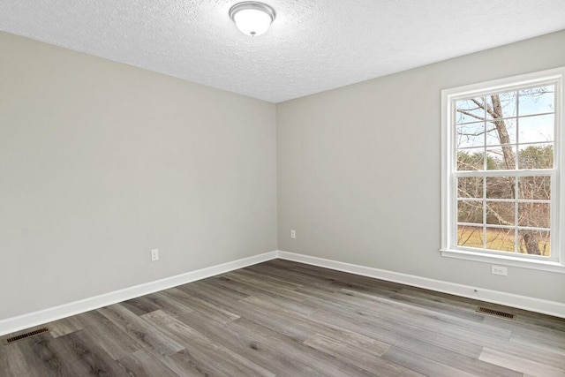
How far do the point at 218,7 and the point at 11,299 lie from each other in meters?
2.88

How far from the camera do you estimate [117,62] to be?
3.20 meters

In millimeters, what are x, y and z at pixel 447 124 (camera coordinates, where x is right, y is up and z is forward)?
(1739, 671, 3299)

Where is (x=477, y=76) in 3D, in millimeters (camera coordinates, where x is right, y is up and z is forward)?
(1932, 1113, 3100)

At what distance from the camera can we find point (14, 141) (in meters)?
2.61

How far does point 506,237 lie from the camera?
121 inches

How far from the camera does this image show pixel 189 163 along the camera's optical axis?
12.6 ft

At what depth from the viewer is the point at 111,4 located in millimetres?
2209

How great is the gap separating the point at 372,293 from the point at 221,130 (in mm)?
2748

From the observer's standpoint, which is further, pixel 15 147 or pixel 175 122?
pixel 175 122

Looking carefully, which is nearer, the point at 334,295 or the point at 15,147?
the point at 15,147

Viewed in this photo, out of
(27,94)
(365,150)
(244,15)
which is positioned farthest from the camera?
(365,150)

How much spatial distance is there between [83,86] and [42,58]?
1.16 feet

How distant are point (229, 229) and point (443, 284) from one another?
2681mm

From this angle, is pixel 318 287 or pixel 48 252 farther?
pixel 318 287

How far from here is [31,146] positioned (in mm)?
2691

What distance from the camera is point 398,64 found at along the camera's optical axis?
3346 mm

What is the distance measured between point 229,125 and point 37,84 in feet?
6.89

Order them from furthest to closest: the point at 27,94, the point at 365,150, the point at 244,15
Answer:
the point at 365,150 > the point at 27,94 > the point at 244,15

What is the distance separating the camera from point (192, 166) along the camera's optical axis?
3871mm

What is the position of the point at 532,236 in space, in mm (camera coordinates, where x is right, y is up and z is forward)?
(2351, -448, 2934)

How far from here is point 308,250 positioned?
460 centimetres

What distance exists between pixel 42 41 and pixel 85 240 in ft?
5.96
